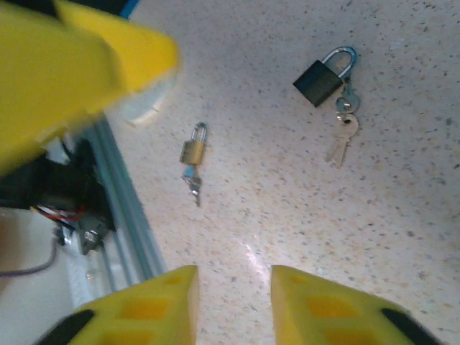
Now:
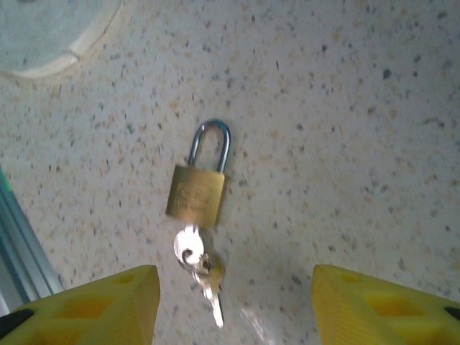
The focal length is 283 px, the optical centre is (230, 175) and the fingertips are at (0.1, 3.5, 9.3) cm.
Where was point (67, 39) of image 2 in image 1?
[152, 103]
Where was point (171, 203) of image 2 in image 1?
[182, 156]
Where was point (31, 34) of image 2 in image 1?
[139, 104]
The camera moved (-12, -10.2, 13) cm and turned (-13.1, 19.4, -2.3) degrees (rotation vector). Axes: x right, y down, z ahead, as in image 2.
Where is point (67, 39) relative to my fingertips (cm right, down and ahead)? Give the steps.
In image 1: (152, 103)
Lens distortion: small
Corrected for the turn = (152, 103) rotated by (13.1, -19.4, 2.3) degrees = (23, 0)
Disparity in x = 23 - 67 = -44 px
Pixels from centre = 23 - 230 = -207 px
Depth = (focal length × move right - pixels from centre × move ahead) / disparity = (283 × (-12) - (-207) × 13) / (-44) = (-3396 - (-2691)) / (-44) = -705 / (-44) = 16.0 cm
Right of the camera ≈ -9.4 cm
Down from the camera ≈ -7.9 cm
From the fingertips = (right, down, depth) - fingertips = (-9.4, -7.9, 16.0) - (0.1, 3.5, 9.3) = (-9.5, -11.4, 6.7) cm
Between the fingers? no
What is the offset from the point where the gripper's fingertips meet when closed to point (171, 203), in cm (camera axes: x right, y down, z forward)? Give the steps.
In image 1: (182, 156)
Lens distortion: small
Corrected for the turn = (182, 156) rotated by (13.1, -19.4, 2.3) degrees = (70, 77)
Disparity in y = 77 - 203 = -126 px
Pixels from centre = 77 - 175 = -98 px
Depth = (focal length × move down - pixels from centre × move ahead) / disparity = (283 × (-10.2) - (-98) × 13) / (-126) = (-2886.6 - (-1274)) / (-126) = -1612.6 / (-126) = 12.8 cm
Right of the camera = (x - centre x) × depth / focal length = (171 - 230) × 12.8 / 283 = -2.7 cm
Down from the camera = (y - centre y) × depth / focal length = (203 - 175) × 12.8 / 283 = 1.3 cm
From the fingertips = (right, down, depth) - fingertips = (-2.7, 1.3, 12.8) - (0.1, 3.5, 9.3) = (-2.8, -2.2, 3.5) cm
Between the fingers? no
